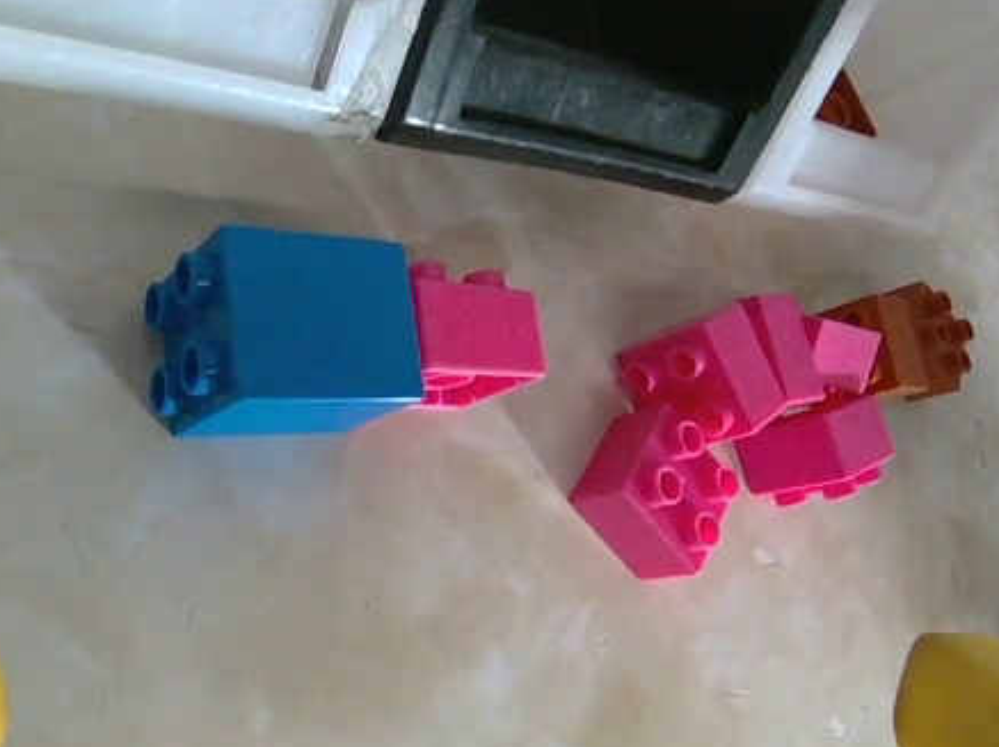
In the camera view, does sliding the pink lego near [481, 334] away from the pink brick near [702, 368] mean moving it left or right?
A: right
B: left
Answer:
B
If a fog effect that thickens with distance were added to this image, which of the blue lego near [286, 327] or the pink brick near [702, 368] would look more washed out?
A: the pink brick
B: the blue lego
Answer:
A
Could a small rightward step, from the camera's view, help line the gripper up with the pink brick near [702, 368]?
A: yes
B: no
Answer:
A
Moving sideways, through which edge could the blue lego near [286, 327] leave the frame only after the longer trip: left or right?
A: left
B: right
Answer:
B
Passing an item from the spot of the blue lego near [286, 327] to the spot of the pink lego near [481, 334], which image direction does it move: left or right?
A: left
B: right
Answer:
B
